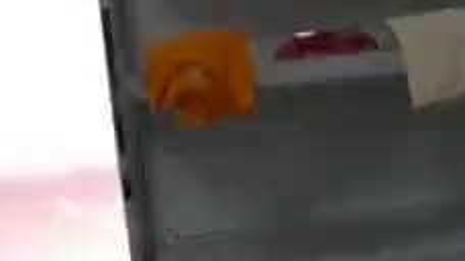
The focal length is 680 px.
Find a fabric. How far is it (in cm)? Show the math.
Pixel: (453, 41)
Edge pixels: (444, 11), (464, 96)
Size in pixels = sqrt((464 - 444)**2 + (96 - 11)**2) = 87 px
Physical size ~ 15.4 cm
Depth = focal length * physical size / size in pixels = 680 * 15.4 / 87 = 120.4 cm
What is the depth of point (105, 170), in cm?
172.1
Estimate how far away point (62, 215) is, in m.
1.742
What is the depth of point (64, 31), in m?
1.671
